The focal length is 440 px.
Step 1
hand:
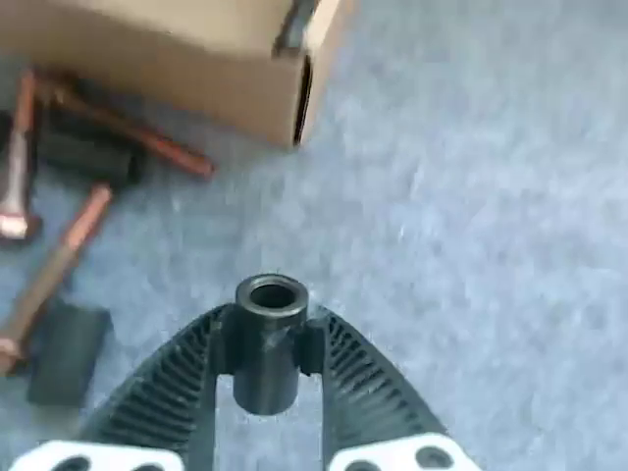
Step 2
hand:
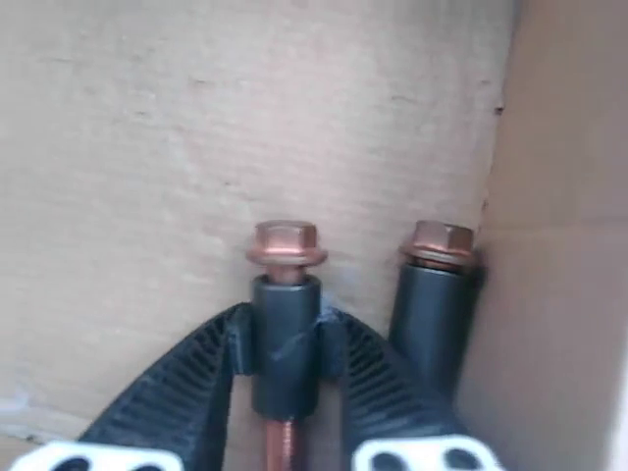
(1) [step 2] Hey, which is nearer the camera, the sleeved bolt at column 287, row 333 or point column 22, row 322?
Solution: The sleeved bolt at column 287, row 333
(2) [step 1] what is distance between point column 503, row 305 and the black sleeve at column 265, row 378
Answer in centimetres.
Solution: 9.5 cm
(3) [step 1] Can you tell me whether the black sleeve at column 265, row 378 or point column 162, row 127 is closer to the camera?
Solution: The black sleeve at column 265, row 378
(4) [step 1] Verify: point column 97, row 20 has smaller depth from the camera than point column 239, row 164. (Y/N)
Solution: Y
